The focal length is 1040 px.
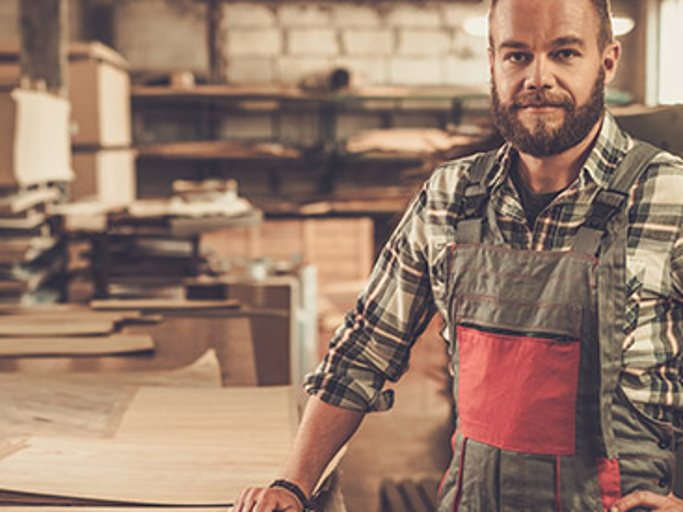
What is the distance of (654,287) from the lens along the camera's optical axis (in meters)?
1.29

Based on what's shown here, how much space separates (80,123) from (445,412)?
3.03 metres

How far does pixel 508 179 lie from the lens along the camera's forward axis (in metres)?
1.42

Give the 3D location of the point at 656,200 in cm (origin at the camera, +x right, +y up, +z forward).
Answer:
(39, 7, 130)

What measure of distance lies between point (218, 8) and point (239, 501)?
8687 mm

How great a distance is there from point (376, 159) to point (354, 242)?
94 centimetres

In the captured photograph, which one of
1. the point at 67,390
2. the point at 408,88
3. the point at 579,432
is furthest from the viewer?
the point at 408,88

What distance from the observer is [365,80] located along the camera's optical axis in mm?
9546

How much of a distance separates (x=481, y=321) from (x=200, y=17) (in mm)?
8722

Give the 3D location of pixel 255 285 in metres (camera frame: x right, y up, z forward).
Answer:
(-0.33, -0.12, 4.08)

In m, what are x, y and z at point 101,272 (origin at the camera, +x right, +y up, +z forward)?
(-1.16, -0.08, 5.03)

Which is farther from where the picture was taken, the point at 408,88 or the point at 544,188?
the point at 408,88

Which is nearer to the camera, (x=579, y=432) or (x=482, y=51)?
(x=579, y=432)

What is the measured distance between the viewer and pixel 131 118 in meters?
9.55

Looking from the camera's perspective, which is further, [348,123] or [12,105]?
[348,123]

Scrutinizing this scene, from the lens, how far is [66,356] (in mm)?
2422

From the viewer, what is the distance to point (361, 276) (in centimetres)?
850

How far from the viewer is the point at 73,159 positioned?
6.51 meters

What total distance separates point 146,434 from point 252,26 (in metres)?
8.26

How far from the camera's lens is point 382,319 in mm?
1488

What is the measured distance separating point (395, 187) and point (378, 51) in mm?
1435

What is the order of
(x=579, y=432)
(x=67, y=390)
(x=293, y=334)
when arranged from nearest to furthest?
(x=579, y=432) → (x=67, y=390) → (x=293, y=334)

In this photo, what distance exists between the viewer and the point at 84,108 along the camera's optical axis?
21.9 feet
